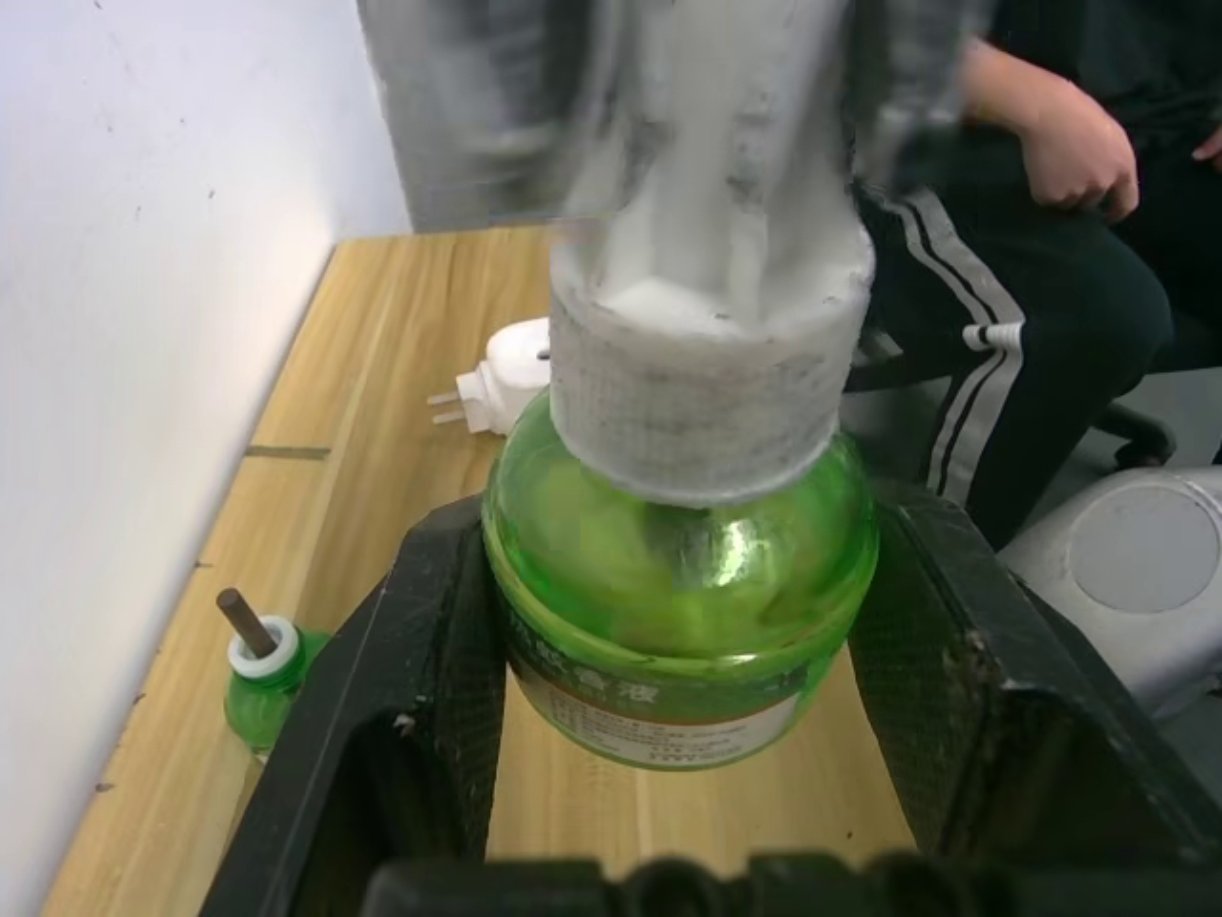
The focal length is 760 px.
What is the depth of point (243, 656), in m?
0.246
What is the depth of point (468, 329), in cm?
45.8
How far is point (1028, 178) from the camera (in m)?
0.763
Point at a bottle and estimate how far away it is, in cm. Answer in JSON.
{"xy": [676, 635], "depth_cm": 6.7}
